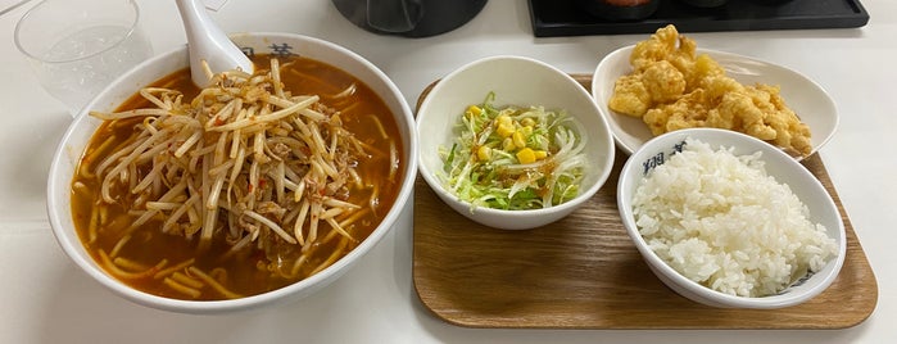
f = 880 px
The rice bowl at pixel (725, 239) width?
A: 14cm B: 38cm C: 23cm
A
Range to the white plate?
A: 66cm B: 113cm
A
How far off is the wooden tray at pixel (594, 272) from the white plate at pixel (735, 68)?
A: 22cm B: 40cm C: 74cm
A
